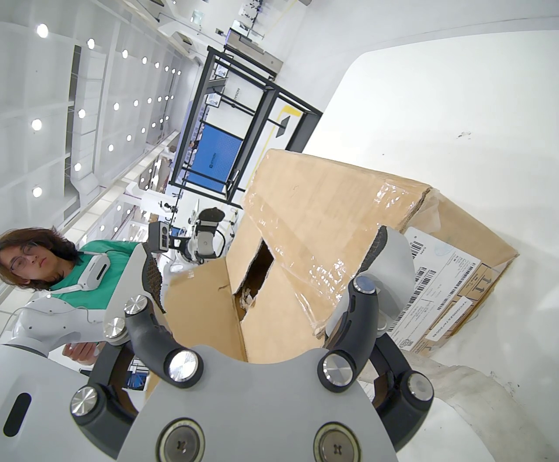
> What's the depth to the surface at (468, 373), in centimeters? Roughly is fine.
approximately 17 centimeters
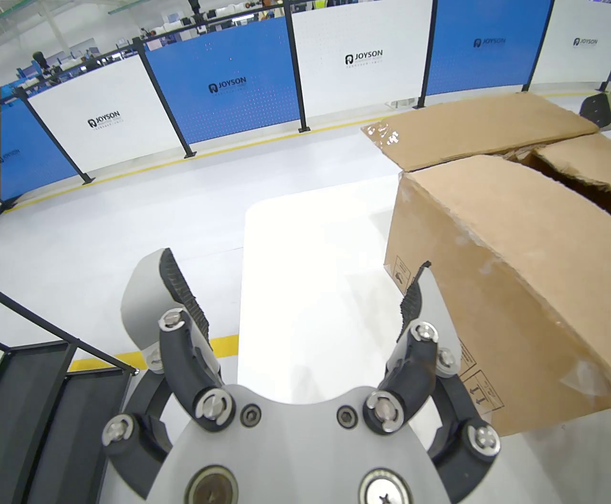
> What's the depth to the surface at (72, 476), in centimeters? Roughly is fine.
approximately 70 centimeters
